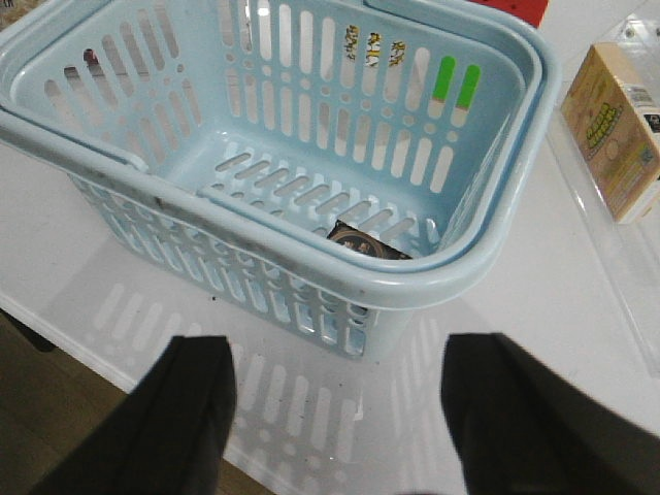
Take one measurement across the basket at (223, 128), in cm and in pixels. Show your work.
Physical span: about 23.7 cm
Opposite edges: (72, 179), (524, 179)
Apparent span = 524 - 72 = 452 px
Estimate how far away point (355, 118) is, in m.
0.429
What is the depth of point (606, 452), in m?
0.070
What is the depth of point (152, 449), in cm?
7.8
